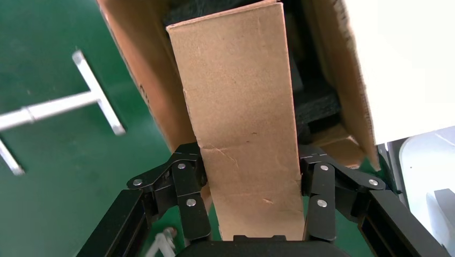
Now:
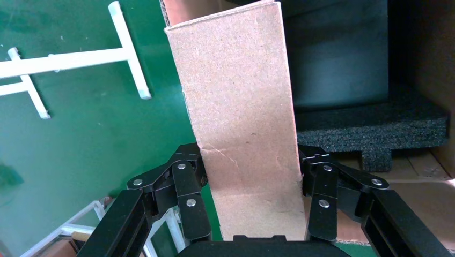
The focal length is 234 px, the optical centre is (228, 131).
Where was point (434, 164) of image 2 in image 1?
[341, 128]
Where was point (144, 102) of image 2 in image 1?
[118, 138]
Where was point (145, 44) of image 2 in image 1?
[112, 85]
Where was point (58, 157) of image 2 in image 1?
[36, 211]
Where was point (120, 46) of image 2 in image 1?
[88, 89]
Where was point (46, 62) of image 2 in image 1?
[17, 114]
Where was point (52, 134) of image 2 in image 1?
[27, 188]
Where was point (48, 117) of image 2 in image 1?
[21, 172]
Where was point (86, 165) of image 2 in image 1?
[68, 213]
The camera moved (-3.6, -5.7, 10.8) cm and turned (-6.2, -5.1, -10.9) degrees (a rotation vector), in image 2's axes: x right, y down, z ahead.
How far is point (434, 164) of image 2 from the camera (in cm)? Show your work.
In image 1: (341, 128)
Lens distortion: small
Corrected for the turn = (341, 128) rotated by (6.2, 5.1, 10.9) degrees = (369, 127)
Shift in x = 369 − 434 = -65 px
Pixels from centre = 369 − 228 = 141 px
Depth = (focal length × move right − pixels from centre × move ahead) / shift = (234 × (-3.6) − 141 × 10.8) / (-65) = (-842.4 − 1522.8) / (-65) = -2365.2 / (-65) = 36.4 cm
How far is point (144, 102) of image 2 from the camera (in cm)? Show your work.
In image 1: (118, 138)
Lens distortion: small
Corrected for the turn = (118, 138) rotated by (6.2, 5.1, 10.9) degrees = (145, 95)
Shift in y = 95 − 102 = -7 px, too small to triangulate
Depth by eye ≈ 119.8 cm
